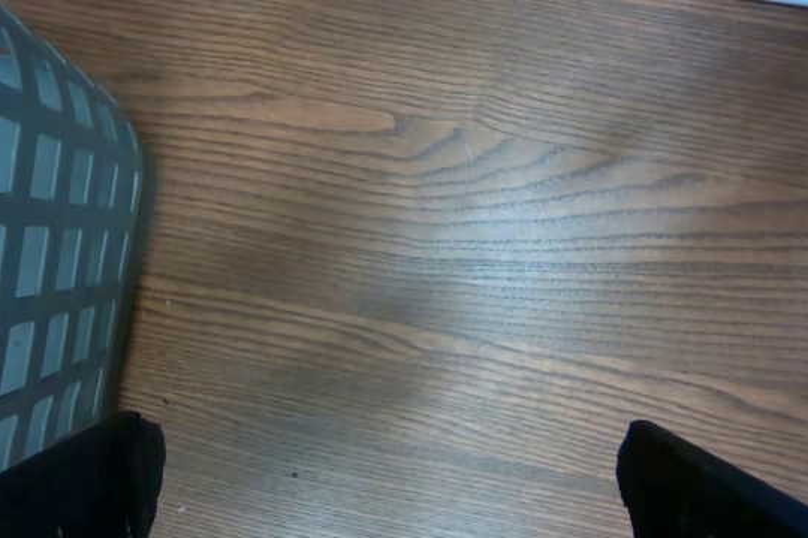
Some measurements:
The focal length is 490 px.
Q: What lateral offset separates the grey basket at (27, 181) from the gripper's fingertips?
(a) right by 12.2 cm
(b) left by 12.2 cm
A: (b) left by 12.2 cm
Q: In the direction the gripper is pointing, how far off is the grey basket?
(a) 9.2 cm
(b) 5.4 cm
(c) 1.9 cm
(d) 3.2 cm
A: (a) 9.2 cm
